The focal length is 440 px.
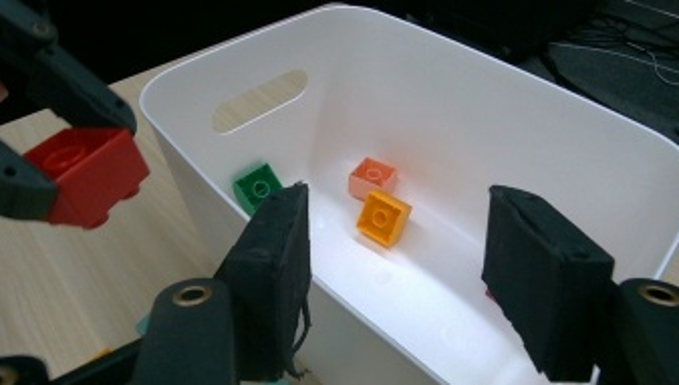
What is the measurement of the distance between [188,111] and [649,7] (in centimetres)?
241.5

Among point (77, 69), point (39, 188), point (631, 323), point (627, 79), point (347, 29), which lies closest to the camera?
point (631, 323)

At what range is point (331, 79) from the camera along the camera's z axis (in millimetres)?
351

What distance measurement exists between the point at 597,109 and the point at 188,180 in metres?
0.22

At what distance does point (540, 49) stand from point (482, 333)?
5.942 feet

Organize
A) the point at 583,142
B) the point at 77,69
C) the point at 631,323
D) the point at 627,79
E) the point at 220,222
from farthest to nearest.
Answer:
the point at 627,79
the point at 583,142
the point at 220,222
the point at 77,69
the point at 631,323

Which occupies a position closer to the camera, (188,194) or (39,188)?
(39,188)

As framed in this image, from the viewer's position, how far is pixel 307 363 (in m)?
0.27

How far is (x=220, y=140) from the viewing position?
12.20 inches

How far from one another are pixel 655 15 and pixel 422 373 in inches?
97.49

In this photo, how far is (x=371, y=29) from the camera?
321 mm

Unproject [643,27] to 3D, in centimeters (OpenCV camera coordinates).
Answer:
(141.6, -76.9, 194.4)

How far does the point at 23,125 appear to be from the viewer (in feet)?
1.53

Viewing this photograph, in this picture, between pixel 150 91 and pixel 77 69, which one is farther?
pixel 150 91

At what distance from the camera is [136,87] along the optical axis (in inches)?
20.31

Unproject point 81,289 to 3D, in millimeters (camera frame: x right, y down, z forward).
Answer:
(-189, 71, 331)

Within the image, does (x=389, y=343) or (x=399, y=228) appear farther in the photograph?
(x=399, y=228)

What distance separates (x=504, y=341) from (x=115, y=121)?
0.26m

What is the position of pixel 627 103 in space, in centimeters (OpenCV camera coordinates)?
(106.5, -32.7, 155.1)

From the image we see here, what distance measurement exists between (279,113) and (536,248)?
281 millimetres

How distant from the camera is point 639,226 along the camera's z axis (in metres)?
0.23

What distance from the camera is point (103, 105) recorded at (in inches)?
6.12

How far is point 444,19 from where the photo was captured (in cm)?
180.7
